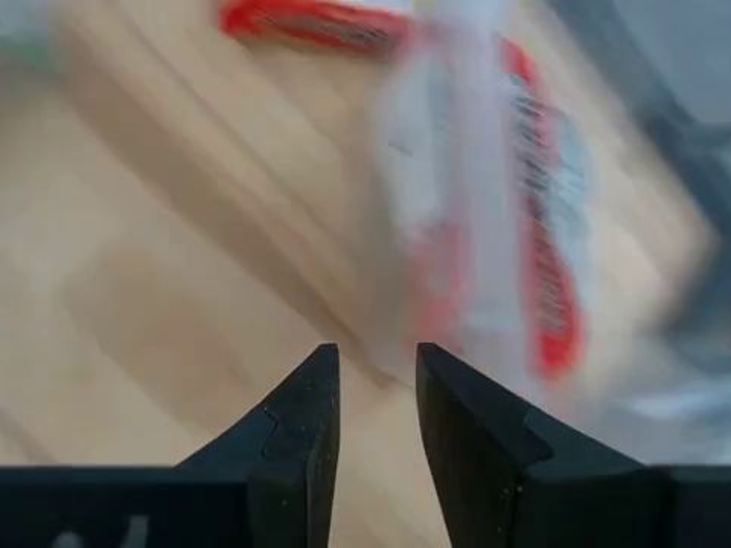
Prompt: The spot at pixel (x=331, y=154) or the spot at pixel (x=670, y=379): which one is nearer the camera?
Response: the spot at pixel (x=331, y=154)

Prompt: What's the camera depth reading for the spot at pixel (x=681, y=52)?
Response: 38cm

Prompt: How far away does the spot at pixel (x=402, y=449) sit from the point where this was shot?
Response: 27cm

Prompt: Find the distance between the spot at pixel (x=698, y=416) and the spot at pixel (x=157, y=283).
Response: 35cm

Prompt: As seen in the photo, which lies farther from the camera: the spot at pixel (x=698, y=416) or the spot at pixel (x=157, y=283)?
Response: the spot at pixel (x=698, y=416)

